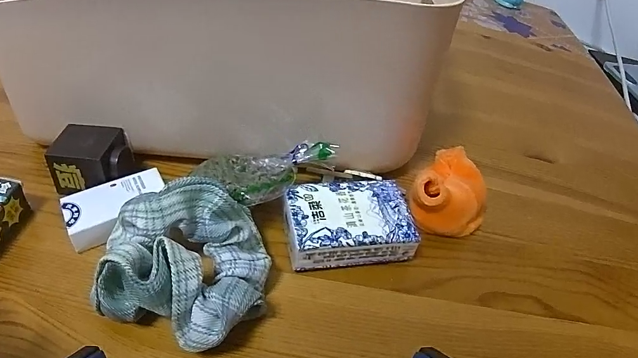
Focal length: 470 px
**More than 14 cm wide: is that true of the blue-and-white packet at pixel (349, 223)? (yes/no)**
No

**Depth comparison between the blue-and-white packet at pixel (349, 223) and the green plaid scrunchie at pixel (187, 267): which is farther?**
The blue-and-white packet

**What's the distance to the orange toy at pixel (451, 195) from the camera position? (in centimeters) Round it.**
24 cm

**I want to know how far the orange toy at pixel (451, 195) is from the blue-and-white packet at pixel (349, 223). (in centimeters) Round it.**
6 cm

